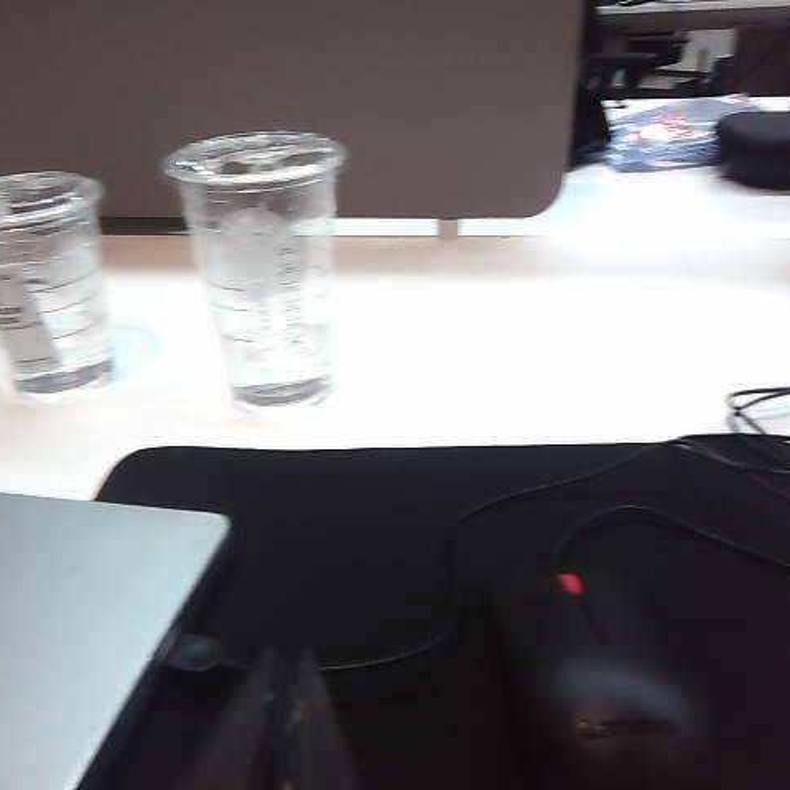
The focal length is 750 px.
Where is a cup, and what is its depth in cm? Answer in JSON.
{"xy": [255, 190], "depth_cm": 36.7}
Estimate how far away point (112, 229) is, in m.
0.795
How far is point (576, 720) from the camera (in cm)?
22.7
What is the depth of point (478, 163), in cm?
67.7
